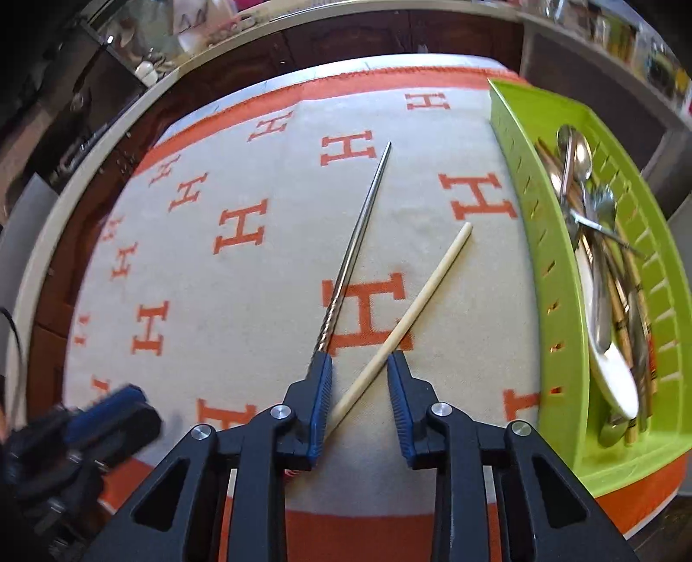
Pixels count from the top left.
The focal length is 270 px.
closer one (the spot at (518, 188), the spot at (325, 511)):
spot at (325, 511)
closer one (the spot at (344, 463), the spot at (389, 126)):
spot at (344, 463)
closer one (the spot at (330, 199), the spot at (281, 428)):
spot at (281, 428)
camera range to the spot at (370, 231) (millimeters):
164
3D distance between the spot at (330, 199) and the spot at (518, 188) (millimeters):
139
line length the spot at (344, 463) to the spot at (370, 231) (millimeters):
136
